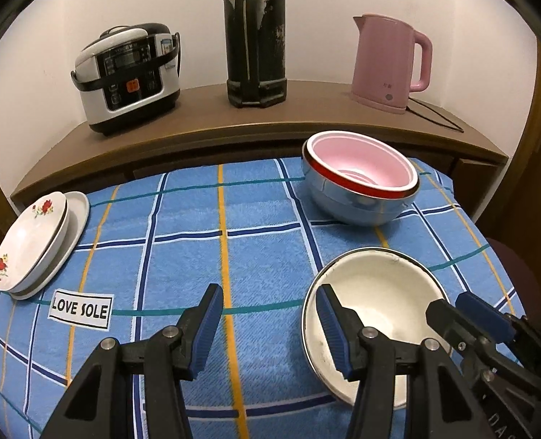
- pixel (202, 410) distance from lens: 10.0 cm
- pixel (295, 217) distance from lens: 22.5 cm
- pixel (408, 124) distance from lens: 35.3 cm
